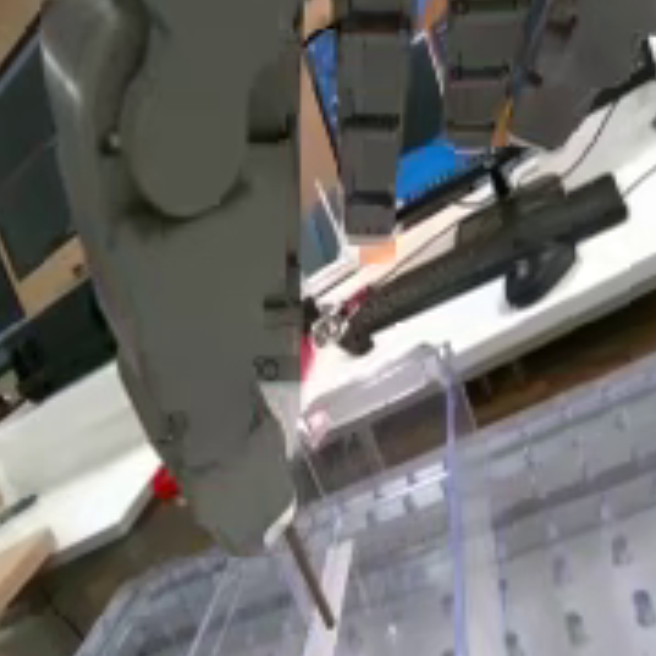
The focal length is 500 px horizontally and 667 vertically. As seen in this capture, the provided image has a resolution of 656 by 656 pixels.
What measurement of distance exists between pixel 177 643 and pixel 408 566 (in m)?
0.168

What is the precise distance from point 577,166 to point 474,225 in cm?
21.2

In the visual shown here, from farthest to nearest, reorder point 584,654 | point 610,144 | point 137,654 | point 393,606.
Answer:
point 610,144, point 137,654, point 393,606, point 584,654

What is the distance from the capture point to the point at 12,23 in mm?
2817

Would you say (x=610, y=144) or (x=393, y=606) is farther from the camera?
(x=610, y=144)

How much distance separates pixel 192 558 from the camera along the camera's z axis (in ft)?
1.261

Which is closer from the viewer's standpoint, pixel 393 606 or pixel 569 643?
pixel 569 643

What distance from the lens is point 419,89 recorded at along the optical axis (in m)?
0.916

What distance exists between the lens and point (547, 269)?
0.587 m

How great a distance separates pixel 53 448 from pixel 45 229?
0.389 metres

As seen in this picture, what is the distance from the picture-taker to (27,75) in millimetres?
1101

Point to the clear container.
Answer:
(456,544)

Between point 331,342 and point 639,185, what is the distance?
1.683 ft

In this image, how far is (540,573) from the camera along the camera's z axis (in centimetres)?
21.6

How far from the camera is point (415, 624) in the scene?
0.230 meters

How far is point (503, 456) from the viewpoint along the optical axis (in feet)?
0.962

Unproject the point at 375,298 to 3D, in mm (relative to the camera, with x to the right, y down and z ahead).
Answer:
(88, -41, 919)

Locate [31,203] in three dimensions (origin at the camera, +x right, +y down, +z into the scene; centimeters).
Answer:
(-69.9, -22.2, 119.3)
